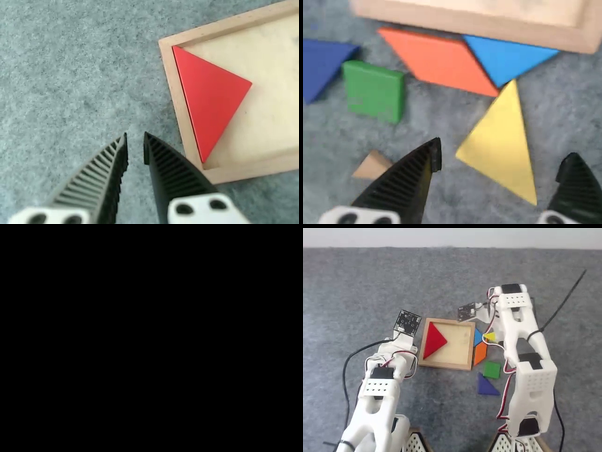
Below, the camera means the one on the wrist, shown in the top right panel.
Between the orange parallelogram located at x=438, y=60 and the small tan wooden triangle located at x=372, y=165, the one that lies farther from the camera is the small tan wooden triangle.
The yellow triangle located at x=501, y=139 lies at roughly 5.4in from the camera.
From the viewpoint of this photo, the light blue triangle located at x=503, y=56 is 4.4in away.
In camera coordinates, the spot at x=465, y=146 has a depth of 5.8in.
Between the spot at x=357, y=109 and the spot at x=515, y=58, the one more in the foreground is the spot at x=515, y=58.
The camera's distance to the dark blue triangle located at x=322, y=63 comes out to 5.2in.
Along the camera's viewing axis, the spot at x=319, y=81 is 5.5in out.
